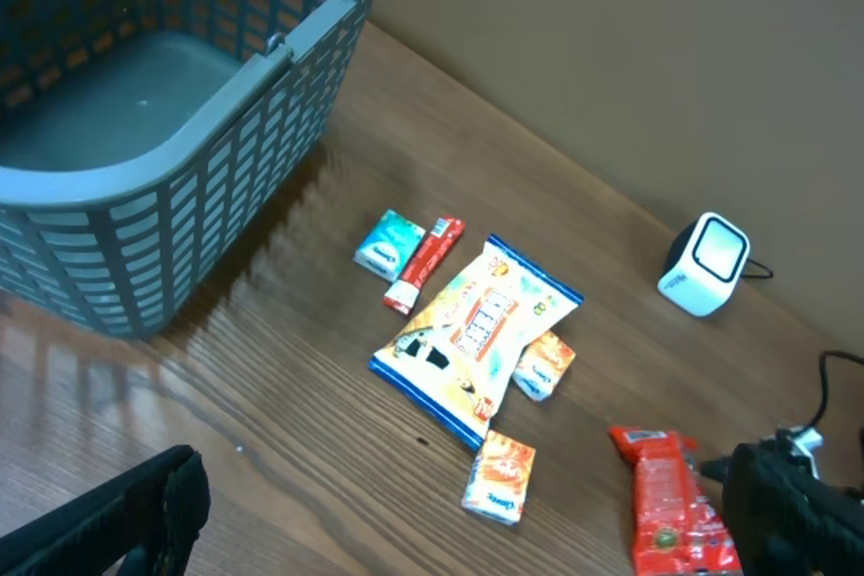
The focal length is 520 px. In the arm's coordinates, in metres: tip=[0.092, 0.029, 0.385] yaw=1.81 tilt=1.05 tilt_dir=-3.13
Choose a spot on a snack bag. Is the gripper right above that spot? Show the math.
Snack bag: at (450, 359)
Going straight down, the gripper lands at: (280, 570)
Error right in the picture ~ 0.132 m
Error up in the picture ~ 0.197 m
Picture right, in the arm's axes = (cos(yaw), sin(yaw)) = (cos(1.81), sin(1.81)) = (-0.237, 0.972)
Picture up, in the arm's axes = (-sin(yaw), cos(yaw)) = (-0.972, -0.237)
Move = error right * picture right + error up * picture up = 0.132 * (-0.237, 0.972) + 0.197 * (-0.972, -0.237) = (-0.223, 0.082) m
Target = tip + move = (0.092, 0.029) + (-0.223, 0.082) = (-0.131, 0.111) m
Length of the move = sqrt((-0.223)**2 + 0.082**2) = 0.238 m
Lined up (within 0.02 m)? 0.238 >= 0.02, so no
